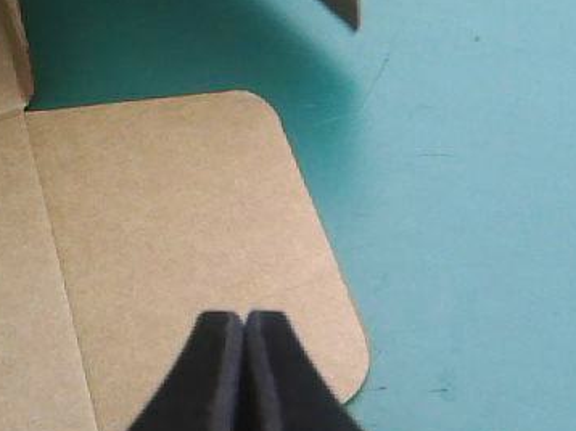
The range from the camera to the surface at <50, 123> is 12.6 in.
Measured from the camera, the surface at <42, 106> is 12.8 in away.
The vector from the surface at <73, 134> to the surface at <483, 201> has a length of 6.4 in.
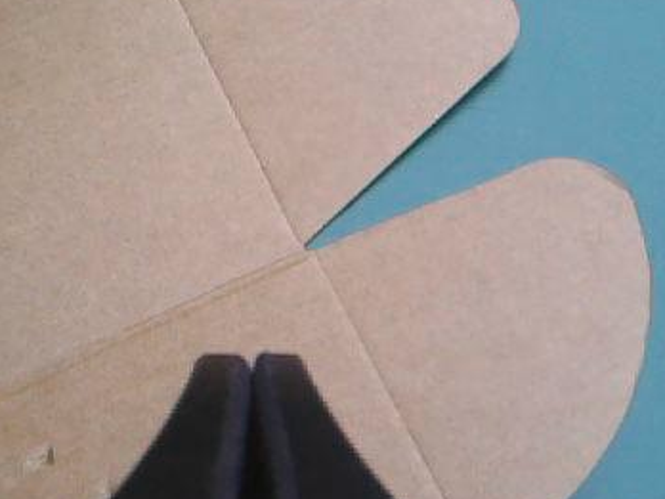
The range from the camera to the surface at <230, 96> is 12.1 in.
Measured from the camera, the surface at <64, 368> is 10.9 in away.
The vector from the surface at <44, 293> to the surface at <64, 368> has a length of 0.9 in.
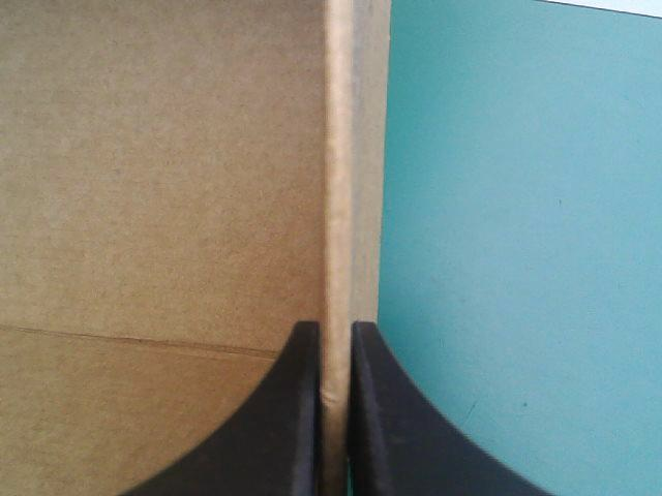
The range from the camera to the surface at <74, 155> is 7.8 in.
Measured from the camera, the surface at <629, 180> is 17.2 in away.
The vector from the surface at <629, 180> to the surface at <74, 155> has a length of 16.7 in.
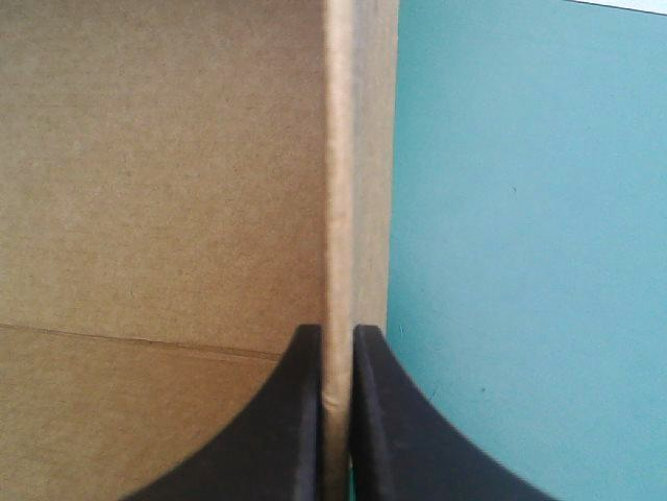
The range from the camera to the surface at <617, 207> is 16.9 in.
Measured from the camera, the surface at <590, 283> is 16.2 in away.
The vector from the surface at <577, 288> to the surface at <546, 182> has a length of 3.7 in.
